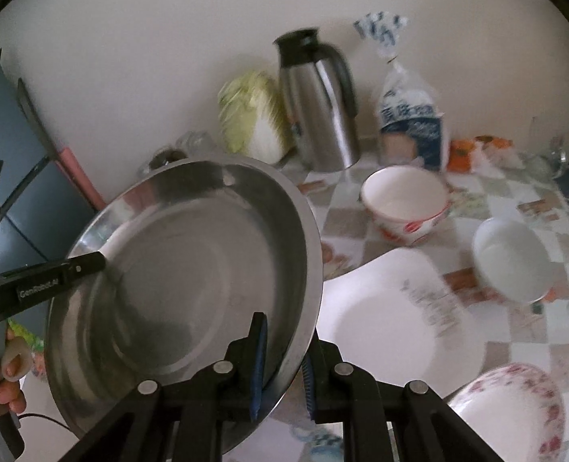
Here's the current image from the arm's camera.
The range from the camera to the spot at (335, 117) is 40.1cm.
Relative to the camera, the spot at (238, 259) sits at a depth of 16.5cm.
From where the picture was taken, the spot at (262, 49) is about 46.0cm away.
